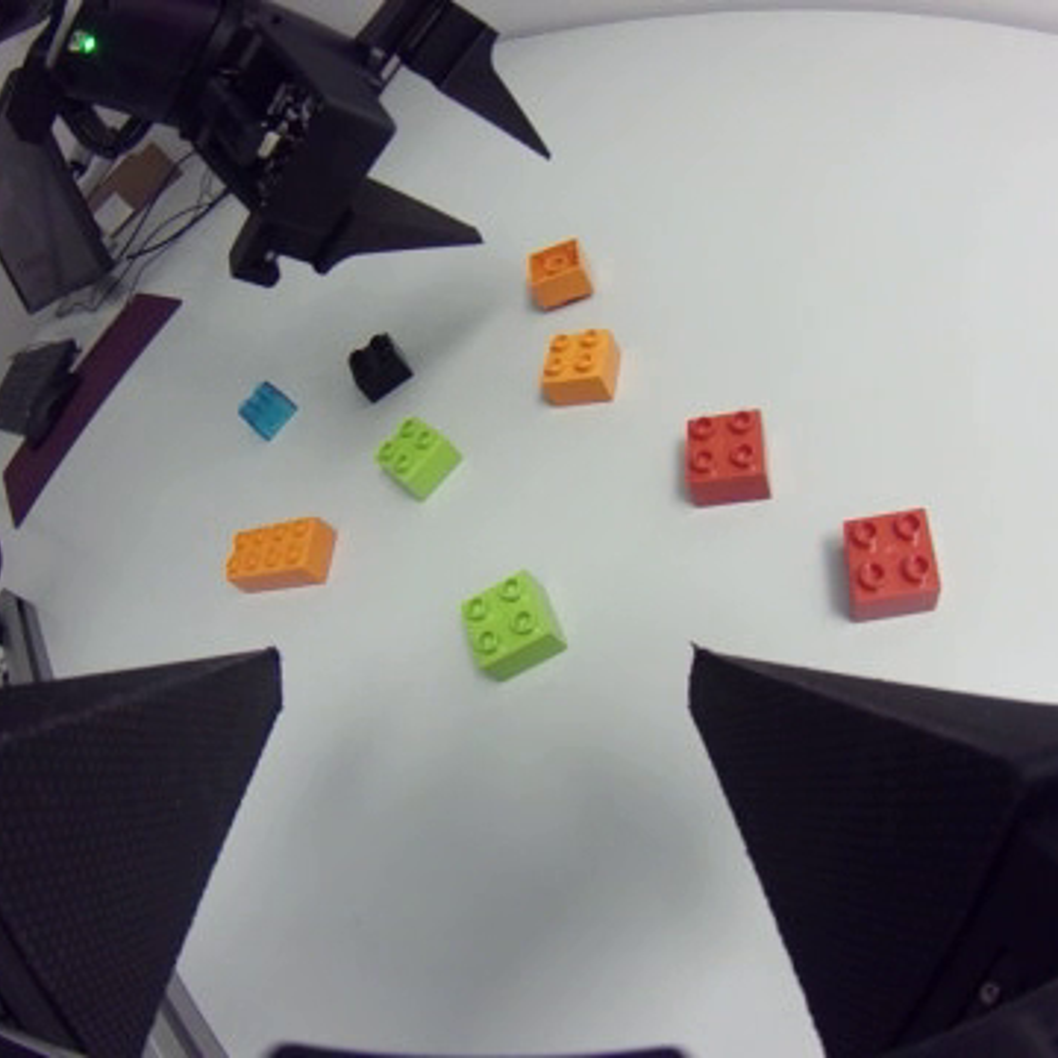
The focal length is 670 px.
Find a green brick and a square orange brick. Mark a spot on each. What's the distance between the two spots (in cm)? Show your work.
Green brick: at (509, 621), depth ≈ 25.4 cm
Square orange brick: at (556, 265), depth ≈ 36.0 cm
Offset across the image ≈ 18.0 cm
Depth offset = 36.0 - 25.4 = 10.6 cm
Total distance = √(offset across the image² + depth offset²) = √(18.0² + 10.6²) = 20.9 cm
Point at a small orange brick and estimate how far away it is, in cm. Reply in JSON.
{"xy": [280, 553], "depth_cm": 34.3}
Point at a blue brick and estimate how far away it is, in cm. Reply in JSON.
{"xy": [268, 409], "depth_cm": 43.7}
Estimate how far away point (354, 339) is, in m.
0.46
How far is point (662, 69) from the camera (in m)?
0.50
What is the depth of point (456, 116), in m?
0.64
